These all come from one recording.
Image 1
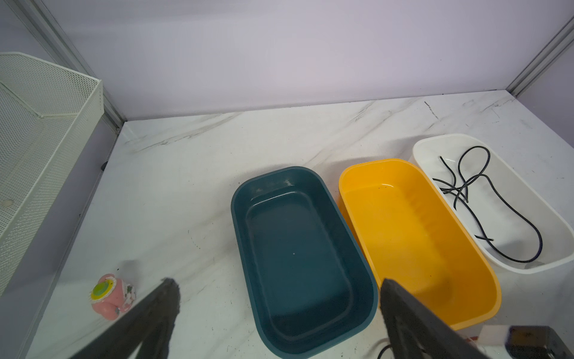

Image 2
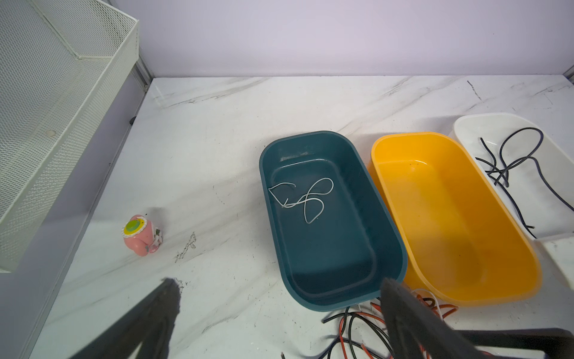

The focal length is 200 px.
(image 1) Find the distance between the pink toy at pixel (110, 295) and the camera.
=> approximately 0.268 m
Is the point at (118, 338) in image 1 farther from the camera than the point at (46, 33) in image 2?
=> no
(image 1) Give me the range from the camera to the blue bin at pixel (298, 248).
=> approximately 0.350 m
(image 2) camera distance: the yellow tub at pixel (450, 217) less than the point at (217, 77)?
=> yes
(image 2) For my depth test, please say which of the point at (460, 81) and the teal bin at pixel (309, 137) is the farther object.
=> the point at (460, 81)
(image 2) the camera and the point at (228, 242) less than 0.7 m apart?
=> yes
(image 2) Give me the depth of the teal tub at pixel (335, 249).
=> approximately 0.318 m
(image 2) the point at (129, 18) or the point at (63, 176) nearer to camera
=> the point at (63, 176)
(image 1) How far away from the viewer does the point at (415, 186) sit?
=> approximately 0.376 m
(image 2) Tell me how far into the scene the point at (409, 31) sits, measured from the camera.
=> approximately 0.482 m
